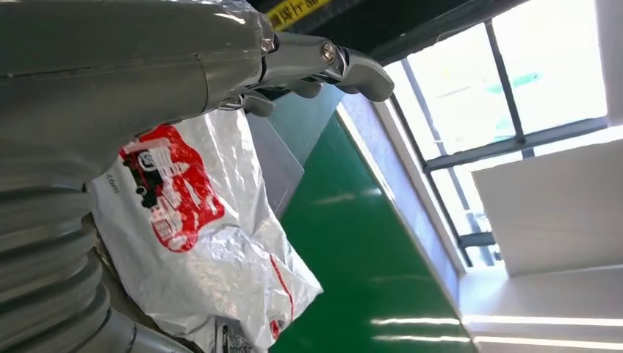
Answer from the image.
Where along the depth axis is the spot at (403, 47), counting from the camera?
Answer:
333 millimetres
